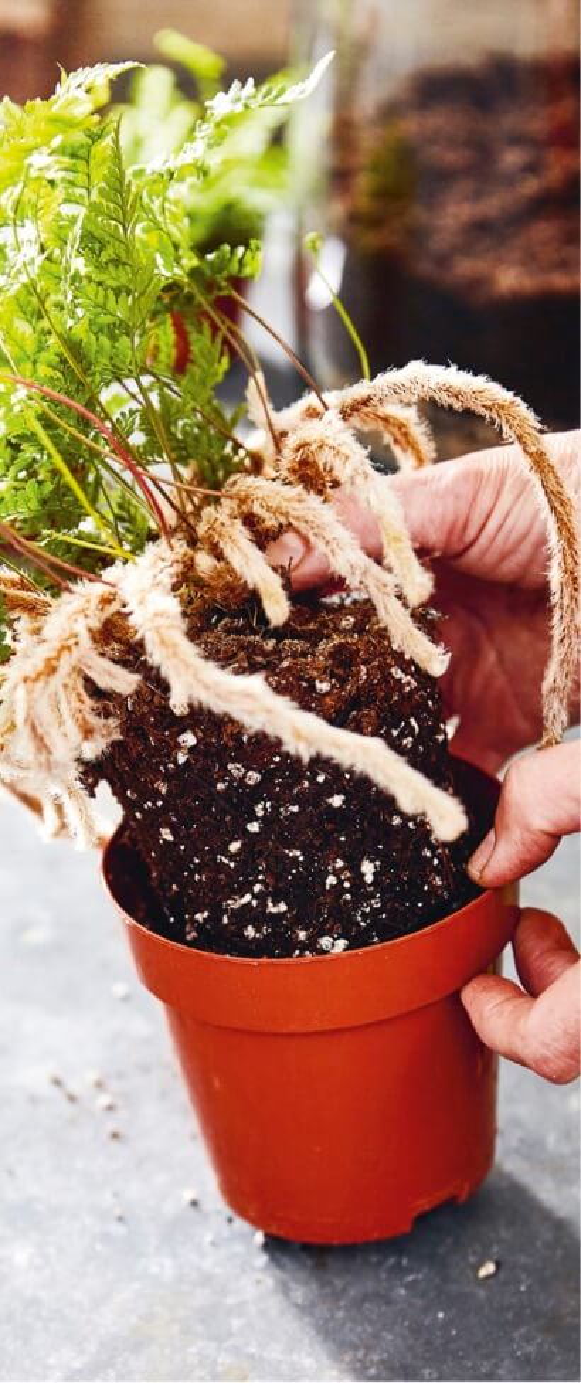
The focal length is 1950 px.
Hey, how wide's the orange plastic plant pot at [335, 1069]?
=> 128 mm.
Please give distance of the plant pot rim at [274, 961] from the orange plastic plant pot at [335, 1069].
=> 41 mm.
